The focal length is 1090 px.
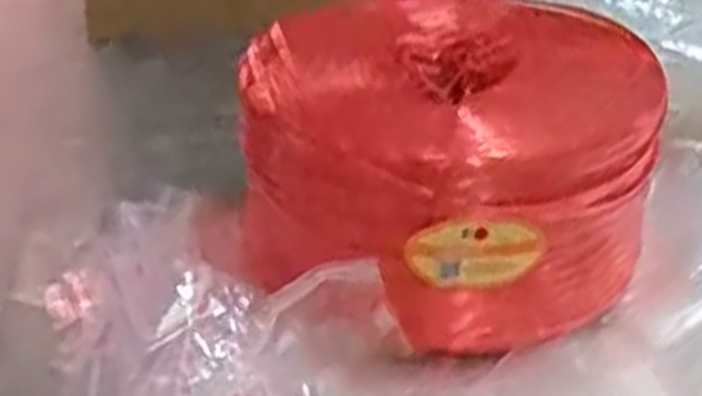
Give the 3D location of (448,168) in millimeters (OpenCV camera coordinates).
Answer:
(50, -15, 561)

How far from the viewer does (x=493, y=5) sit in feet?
2.525

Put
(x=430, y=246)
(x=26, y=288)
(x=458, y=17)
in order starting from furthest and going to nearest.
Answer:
(x=26, y=288)
(x=458, y=17)
(x=430, y=246)

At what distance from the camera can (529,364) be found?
57.7 cm

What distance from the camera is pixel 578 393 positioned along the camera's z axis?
0.556 meters

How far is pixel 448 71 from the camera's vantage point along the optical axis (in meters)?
0.696

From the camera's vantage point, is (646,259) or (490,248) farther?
(646,259)

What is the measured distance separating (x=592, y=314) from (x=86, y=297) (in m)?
0.294

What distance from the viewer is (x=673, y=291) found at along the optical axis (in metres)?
0.642

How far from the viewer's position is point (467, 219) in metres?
0.572

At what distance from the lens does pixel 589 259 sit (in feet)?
1.987

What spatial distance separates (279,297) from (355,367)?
0.067 m

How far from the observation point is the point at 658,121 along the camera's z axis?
0.628 metres

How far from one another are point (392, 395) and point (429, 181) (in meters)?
0.112

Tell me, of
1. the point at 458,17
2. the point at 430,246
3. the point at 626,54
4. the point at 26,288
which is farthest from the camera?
the point at 26,288

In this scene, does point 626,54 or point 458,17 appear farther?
point 458,17

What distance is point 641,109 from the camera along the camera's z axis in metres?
0.616

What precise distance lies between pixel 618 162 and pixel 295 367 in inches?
8.17

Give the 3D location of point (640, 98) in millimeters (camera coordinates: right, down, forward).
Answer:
(167, -57, 619)

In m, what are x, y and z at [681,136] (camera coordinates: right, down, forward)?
(0.235, -0.043, 0.760)

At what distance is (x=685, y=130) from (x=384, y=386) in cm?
32.5

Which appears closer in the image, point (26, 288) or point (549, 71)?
point (549, 71)

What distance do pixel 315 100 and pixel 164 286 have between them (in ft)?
0.444
